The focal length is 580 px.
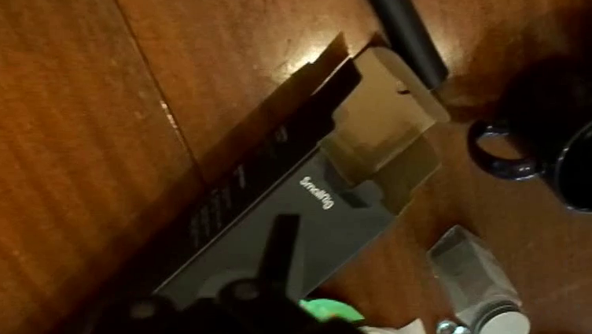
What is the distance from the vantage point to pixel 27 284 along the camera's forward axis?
0.472 meters

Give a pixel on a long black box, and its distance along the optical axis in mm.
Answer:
[341,219], 386 mm

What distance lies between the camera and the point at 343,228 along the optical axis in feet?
1.278

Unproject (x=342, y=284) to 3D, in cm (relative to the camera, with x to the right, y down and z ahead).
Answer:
(4.3, 10.7, 52.1)

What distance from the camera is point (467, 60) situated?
42.6 centimetres

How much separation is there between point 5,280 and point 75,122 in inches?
5.89

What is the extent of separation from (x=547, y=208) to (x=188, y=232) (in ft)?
1.040

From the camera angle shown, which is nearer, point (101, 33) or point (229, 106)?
point (101, 33)

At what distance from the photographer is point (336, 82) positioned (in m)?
0.410

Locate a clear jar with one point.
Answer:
[471, 270]

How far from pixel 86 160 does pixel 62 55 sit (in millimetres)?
78

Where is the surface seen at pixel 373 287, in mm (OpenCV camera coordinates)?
(72, 112, 528)

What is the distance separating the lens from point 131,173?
437 mm

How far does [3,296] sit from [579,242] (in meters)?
0.504

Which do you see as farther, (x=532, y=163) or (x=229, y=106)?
(x=229, y=106)

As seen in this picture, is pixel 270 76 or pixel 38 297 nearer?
pixel 270 76

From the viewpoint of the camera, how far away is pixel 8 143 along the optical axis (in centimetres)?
41.5

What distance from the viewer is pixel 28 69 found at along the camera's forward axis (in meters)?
0.392

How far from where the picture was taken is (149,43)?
392mm
